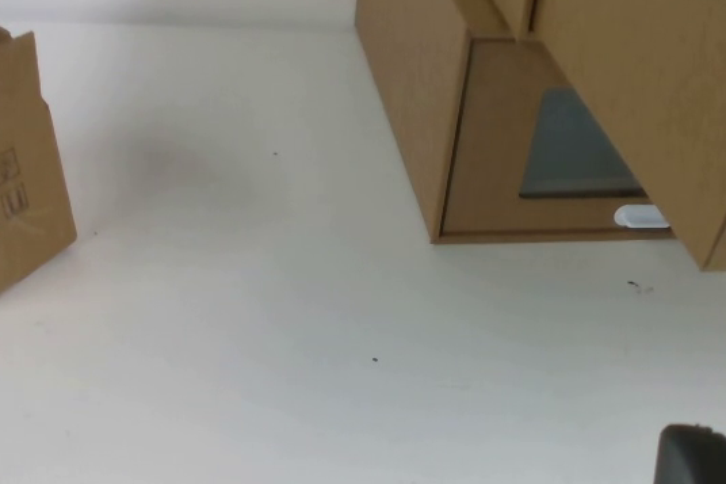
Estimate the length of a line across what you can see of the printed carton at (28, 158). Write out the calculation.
Actual size ≈ 13.4 cm
Edge pixels: (28, 33), (28, 275)
Size in the image = 275 - 33 = 242 px
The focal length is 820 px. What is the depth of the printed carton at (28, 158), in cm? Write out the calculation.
Depth = focal length · actual size / size in the image = 820 · 13.4 / 242 = 45.4 cm
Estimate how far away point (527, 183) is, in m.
0.512
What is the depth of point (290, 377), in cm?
42.7
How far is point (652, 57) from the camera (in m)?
0.319
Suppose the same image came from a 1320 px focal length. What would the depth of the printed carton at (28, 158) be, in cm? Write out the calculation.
Depth = focal length · actual size / size in the image = 1320 · 13.4 / 242 = 73.1 cm
